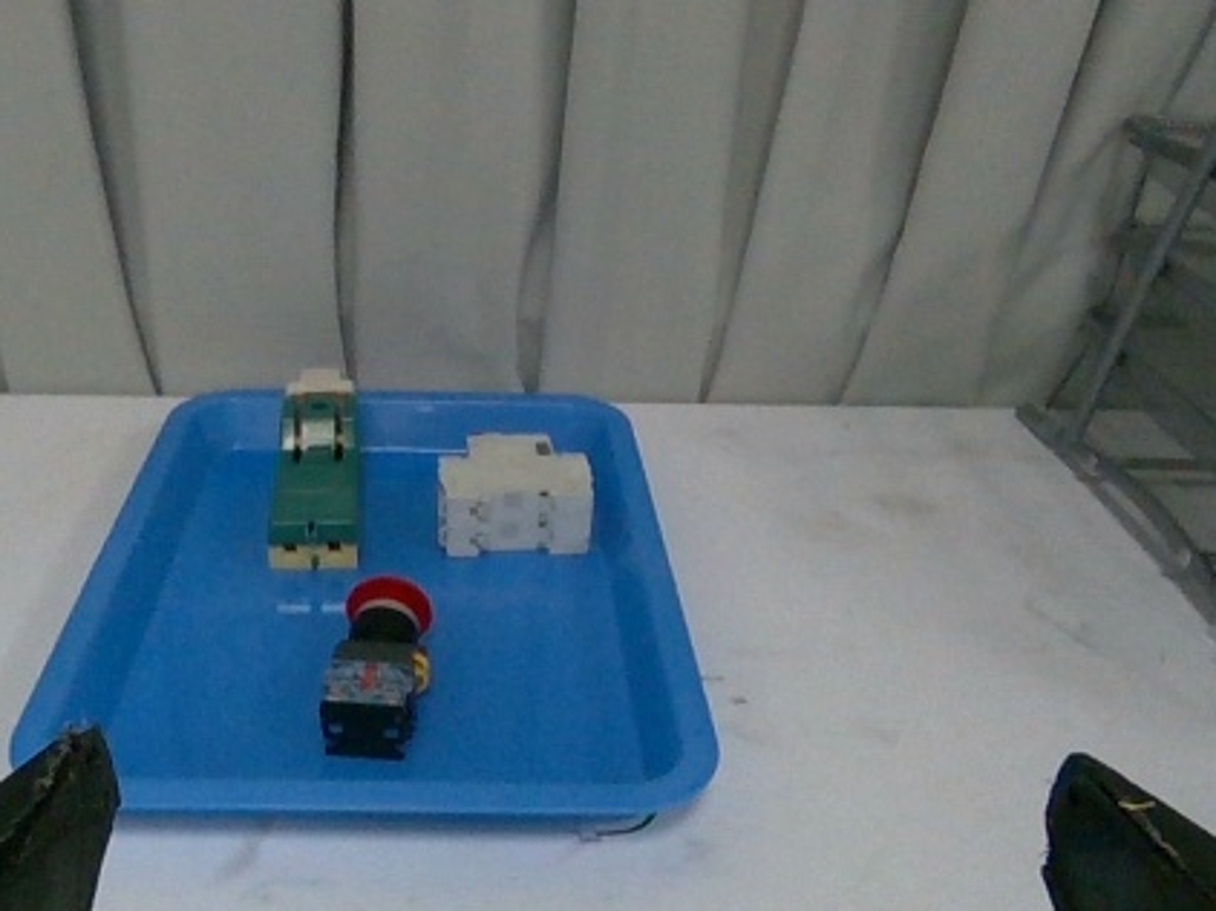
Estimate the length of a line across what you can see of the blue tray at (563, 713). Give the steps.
Physical span ≈ 26.4 cm
Edges: (79, 598), (678, 612)
Span in the image = √((678 - 79)² + (612 - 598)²) = 599 px
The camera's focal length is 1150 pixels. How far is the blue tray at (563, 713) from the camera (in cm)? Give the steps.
Depth = focal length × physical span / span in the image = 1150 × 26.4 / 599 = 50.7 cm
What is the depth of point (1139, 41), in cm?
61.0
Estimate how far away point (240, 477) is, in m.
0.668
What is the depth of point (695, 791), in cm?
41.9
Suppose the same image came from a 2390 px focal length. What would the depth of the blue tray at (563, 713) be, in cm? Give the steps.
Depth = focal length × physical span / span in the image = 2390 × 26.4 / 599 = 105.3 cm
